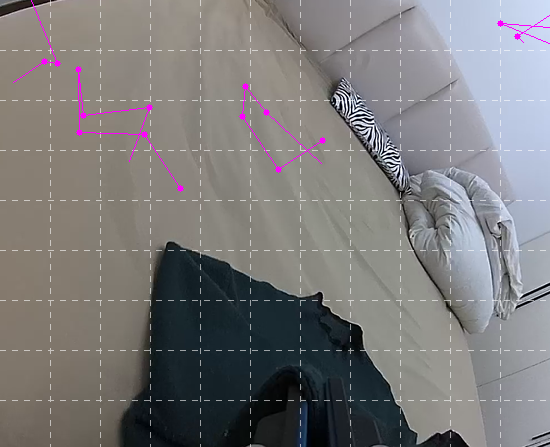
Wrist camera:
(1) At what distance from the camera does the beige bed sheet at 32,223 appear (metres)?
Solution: roughly 0.19 m
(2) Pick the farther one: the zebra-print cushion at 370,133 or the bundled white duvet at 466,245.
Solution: the zebra-print cushion
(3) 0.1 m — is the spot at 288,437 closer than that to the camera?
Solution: yes
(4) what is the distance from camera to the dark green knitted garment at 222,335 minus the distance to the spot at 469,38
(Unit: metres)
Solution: roughly -1.25 m
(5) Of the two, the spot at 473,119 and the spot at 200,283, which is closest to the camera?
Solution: the spot at 200,283
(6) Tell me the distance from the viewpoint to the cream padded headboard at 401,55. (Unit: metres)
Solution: roughly 1.59 m
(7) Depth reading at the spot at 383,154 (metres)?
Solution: roughly 1.56 m
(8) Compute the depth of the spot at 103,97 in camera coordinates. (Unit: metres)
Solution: roughly 0.31 m
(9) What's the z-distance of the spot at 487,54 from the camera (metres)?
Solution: roughly 1.55 m
